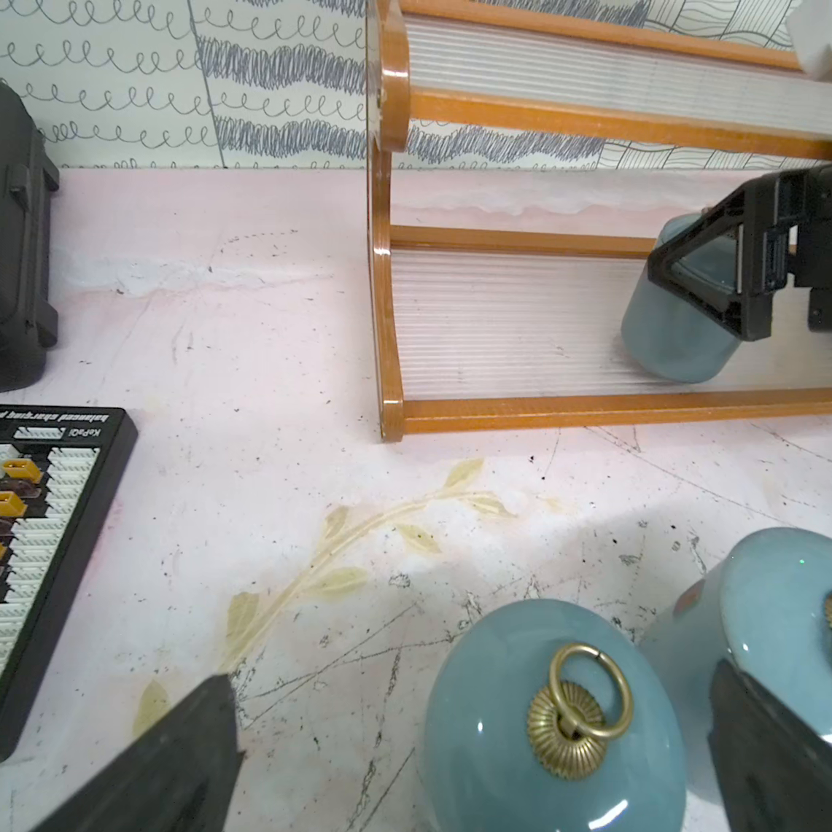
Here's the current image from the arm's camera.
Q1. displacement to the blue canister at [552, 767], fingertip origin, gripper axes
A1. 1.9cm to the right / 4.0cm down / 1.2cm forward.

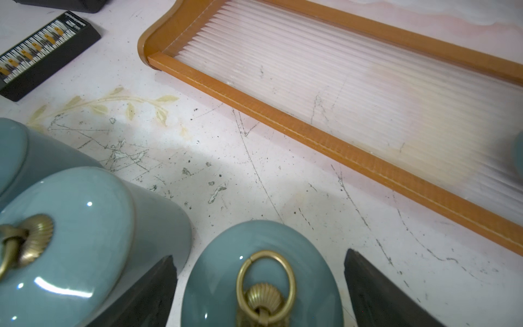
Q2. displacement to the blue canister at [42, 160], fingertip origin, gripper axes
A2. 15.8cm to the left / 2.8cm up / 5.5cm forward.

